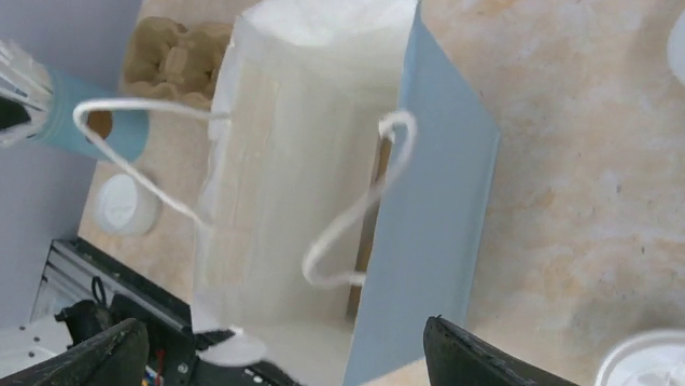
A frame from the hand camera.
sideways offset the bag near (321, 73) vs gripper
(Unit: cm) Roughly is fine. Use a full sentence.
The side-to-side move that centers the gripper on the bag is 2 centimetres to the right.
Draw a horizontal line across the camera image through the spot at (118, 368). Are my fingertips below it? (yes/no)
No.
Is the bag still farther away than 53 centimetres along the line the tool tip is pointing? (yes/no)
no
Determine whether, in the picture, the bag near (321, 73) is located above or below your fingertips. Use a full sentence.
The bag near (321, 73) appears above the fingertips in the picture.
